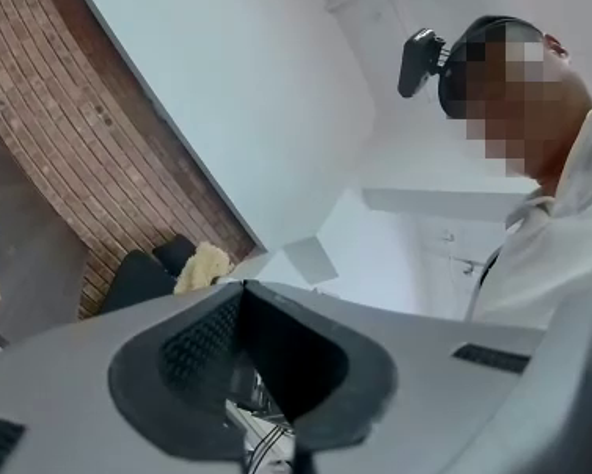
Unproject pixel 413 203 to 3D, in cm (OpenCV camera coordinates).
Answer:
(73.0, -17.9, 145.7)

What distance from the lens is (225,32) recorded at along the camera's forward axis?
0.869 meters

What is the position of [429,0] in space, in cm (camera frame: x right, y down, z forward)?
(103.1, -146.1, 105.7)

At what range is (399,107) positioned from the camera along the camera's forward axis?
1.879 metres

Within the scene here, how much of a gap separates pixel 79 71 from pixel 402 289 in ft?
10.855

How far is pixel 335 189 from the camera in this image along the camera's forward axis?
1544 millimetres

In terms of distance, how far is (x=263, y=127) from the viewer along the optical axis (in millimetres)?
1175

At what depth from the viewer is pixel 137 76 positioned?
0.702m

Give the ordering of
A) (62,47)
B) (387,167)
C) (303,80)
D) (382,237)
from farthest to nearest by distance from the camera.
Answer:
1. (382,237)
2. (387,167)
3. (303,80)
4. (62,47)

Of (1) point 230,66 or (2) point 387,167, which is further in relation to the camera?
(2) point 387,167

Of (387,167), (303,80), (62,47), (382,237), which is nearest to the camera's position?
(62,47)

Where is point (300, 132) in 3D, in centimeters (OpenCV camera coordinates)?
(4.8, -63.2, 137.6)

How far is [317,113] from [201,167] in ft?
2.922

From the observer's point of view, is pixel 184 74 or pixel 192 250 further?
pixel 192 250

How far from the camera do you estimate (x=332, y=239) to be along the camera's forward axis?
146.4 cm

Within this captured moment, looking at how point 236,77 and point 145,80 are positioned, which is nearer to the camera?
point 145,80

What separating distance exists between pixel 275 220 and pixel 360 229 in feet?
2.138

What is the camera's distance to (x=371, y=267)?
1.985 metres

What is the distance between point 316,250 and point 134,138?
1.143 meters

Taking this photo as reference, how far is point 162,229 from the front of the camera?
1.069m

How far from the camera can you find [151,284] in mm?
956

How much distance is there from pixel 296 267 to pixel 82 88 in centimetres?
151.1

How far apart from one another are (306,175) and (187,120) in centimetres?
82.1
